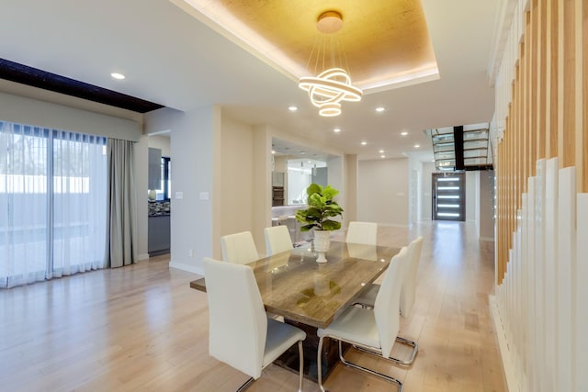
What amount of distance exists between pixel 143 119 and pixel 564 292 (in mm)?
5986

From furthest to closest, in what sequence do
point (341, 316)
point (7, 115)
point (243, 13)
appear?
point (7, 115)
point (243, 13)
point (341, 316)

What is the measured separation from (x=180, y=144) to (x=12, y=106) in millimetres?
2075

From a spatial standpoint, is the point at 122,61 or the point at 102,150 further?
the point at 102,150

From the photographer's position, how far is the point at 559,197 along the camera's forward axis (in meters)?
0.89

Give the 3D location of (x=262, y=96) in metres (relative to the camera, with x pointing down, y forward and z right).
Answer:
(-1.35, 3.63, -0.43)

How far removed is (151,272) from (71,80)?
3.01 m

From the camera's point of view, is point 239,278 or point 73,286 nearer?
point 239,278

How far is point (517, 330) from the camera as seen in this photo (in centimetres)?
164

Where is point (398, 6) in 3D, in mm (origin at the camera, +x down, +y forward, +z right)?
(-1535, 2164, 846)

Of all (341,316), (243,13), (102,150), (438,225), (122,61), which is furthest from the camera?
(438,225)

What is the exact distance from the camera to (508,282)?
6.74ft

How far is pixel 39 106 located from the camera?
3.77 metres

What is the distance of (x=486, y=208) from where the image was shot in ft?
23.7

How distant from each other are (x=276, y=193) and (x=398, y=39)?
6.60 m

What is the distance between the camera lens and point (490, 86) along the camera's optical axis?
10.6ft

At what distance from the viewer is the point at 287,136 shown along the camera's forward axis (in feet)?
18.7

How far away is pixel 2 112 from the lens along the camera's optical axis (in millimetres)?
3453

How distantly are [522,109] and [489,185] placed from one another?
23.6 feet

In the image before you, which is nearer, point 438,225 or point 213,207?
point 213,207

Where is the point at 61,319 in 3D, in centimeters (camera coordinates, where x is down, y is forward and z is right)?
(126, 273, -239)

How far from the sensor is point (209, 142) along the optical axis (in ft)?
13.2

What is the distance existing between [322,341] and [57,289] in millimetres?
3813
